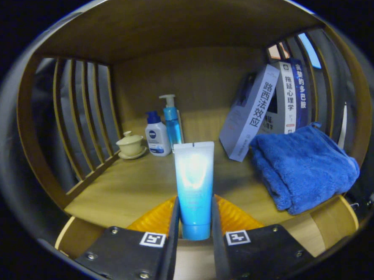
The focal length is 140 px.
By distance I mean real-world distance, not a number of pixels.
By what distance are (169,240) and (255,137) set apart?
0.787 feet

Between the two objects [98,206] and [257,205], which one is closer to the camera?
[257,205]

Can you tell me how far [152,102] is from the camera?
41.9 cm

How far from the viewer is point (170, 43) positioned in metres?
0.313

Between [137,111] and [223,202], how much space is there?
1.356ft

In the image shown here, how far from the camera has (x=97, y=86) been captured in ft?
1.024

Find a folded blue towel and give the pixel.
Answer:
(302, 169)

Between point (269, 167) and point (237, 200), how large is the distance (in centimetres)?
7.3

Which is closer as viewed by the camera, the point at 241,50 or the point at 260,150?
the point at 260,150

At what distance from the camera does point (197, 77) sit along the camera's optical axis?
0.385 m

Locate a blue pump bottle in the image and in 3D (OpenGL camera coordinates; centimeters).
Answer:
[172,120], at (-3.8, 5.7, -35.6)

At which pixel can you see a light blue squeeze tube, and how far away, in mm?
[194, 186], 116 mm

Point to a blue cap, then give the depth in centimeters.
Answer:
(153,119), 34.8 centimeters

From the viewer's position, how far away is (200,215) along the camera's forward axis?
0.110 metres

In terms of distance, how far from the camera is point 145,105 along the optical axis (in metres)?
0.423

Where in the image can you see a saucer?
[128,157]

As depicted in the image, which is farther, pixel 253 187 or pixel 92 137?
pixel 92 137

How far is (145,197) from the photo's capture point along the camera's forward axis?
0.213 meters

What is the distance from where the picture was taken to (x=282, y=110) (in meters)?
0.243

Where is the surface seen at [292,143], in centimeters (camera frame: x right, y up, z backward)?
(17.9, -0.5, -18.7)

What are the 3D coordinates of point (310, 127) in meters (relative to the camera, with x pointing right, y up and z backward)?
(0.251, 0.033, -0.201)

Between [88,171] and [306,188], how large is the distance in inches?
16.55

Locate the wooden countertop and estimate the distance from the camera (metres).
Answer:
[124,190], 0.236 metres
